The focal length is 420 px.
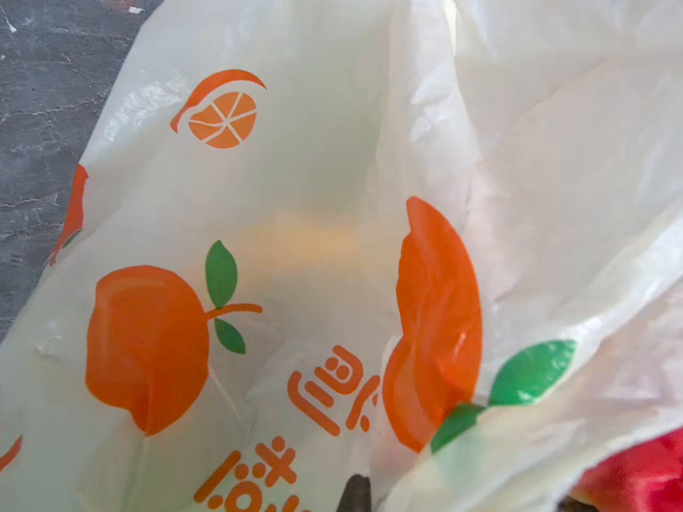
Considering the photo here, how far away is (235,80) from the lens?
17.9 centimetres

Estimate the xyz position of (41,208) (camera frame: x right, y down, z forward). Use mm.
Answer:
(-138, -21, 208)

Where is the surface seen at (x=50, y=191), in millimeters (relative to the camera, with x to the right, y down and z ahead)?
(-136, -28, 211)

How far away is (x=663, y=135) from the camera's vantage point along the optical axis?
0.065 m

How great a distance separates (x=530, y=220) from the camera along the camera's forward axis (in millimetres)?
72

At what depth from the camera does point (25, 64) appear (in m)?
0.224

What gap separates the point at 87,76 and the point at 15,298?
0.110 m

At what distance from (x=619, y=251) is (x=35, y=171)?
0.242 metres

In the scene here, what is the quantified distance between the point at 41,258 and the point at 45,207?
2.3 cm

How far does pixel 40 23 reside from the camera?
0.232m

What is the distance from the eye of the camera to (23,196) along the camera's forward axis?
0.207 m

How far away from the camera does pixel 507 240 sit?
0.231 ft

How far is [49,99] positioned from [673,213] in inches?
10.30

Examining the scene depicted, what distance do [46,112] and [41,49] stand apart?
0.111 feet

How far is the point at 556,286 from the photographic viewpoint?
0.065 meters

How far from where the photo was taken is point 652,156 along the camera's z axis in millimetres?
65

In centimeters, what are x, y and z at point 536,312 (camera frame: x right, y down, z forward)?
(3.2, 0.9, 6.6)
